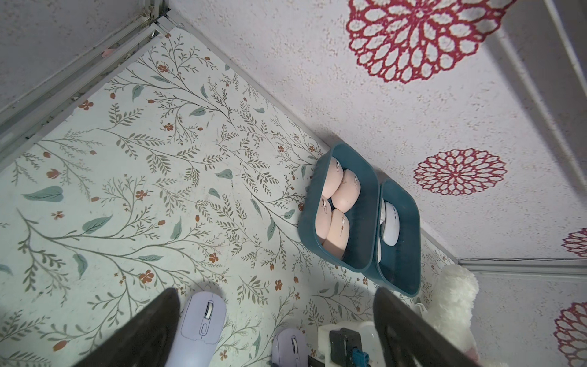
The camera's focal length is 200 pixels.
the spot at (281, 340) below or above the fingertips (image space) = below
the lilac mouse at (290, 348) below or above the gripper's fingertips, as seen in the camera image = below
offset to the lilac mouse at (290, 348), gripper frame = right by 19 millimeters, down by 288 millimeters, forward by 120 millimeters
